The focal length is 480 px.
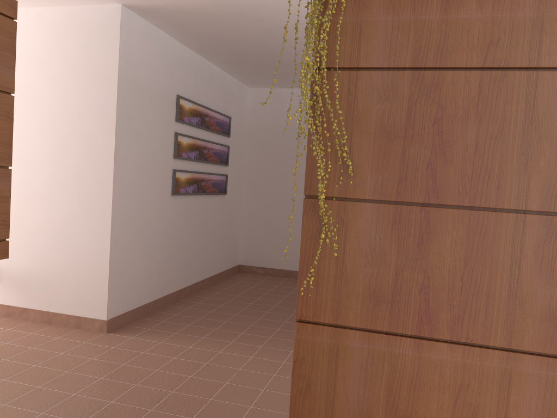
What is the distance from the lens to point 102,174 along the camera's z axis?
369 cm

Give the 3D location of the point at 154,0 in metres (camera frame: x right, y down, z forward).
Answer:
(-0.90, -1.51, 3.49)

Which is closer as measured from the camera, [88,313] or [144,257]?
[88,313]

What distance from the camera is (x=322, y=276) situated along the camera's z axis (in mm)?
1525

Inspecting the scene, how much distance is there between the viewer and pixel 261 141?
255 inches

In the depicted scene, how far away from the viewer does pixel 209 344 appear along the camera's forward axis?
363 centimetres

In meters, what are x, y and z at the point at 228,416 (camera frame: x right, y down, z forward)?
(-0.26, 1.09, 2.54)

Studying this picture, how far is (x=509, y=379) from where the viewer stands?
1.39 metres

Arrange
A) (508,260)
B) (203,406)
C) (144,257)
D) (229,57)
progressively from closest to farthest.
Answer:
(508,260), (203,406), (144,257), (229,57)

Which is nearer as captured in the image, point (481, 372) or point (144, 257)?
point (481, 372)

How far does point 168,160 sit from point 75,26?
4.42 feet

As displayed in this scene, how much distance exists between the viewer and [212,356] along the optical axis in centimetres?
339

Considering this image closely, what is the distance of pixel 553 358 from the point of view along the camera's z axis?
1.36 m

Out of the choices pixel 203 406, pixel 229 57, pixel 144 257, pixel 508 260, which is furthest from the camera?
pixel 229 57

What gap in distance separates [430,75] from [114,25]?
9.64 ft

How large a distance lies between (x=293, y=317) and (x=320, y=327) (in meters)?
3.06

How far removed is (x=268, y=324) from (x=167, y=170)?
5.51 feet

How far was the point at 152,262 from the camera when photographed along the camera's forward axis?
4.34 meters

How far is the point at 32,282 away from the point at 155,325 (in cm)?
104

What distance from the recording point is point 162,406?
8.53ft

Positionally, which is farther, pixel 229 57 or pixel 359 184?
pixel 229 57

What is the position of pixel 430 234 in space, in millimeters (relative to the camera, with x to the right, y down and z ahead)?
(452, 77, 1435)

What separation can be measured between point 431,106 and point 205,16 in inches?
111
